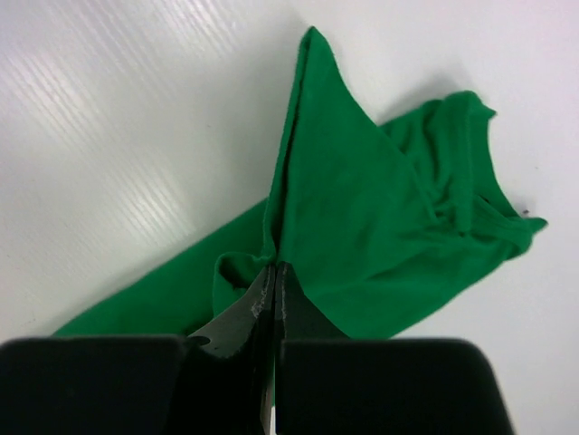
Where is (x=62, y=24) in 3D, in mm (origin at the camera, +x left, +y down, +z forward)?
(116, -99, 179)

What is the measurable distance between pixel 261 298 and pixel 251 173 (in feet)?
0.447

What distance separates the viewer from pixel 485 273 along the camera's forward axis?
261 mm

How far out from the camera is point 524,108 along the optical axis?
23.5cm

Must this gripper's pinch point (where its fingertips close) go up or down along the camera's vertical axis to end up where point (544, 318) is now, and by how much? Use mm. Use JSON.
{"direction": "down", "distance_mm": 71}

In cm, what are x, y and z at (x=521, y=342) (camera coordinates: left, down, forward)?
(-21.5, 11.4, 33.1)

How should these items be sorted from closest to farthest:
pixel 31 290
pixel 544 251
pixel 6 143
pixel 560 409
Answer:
pixel 6 143 → pixel 31 290 → pixel 544 251 → pixel 560 409

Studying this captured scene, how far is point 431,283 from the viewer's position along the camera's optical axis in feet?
0.823

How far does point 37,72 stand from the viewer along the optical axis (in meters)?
0.186

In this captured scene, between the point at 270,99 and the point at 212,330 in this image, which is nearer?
the point at 212,330

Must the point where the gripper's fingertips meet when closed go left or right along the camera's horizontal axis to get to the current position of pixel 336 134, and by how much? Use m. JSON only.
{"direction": "right", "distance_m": 0.031}

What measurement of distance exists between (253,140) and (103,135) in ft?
0.282

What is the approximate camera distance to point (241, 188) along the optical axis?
22.9 centimetres

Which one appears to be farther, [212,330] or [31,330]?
[31,330]

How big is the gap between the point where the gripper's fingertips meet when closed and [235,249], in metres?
0.085

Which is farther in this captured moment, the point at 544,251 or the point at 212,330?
the point at 544,251

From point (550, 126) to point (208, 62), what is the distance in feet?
0.754

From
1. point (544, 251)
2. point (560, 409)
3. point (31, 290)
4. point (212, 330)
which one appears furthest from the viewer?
point (560, 409)

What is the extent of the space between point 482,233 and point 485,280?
73mm

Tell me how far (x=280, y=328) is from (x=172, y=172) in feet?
0.537

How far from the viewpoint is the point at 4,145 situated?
19.7cm

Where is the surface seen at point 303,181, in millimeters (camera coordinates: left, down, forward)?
(-7, -23, 214)

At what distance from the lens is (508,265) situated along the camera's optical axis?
0.952ft

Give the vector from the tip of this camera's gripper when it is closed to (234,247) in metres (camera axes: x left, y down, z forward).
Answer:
(0.031, -0.001, 0.080)

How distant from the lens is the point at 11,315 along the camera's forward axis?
23.9 cm

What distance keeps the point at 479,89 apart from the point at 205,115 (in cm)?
17.2

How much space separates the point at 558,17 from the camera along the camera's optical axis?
0.214 metres
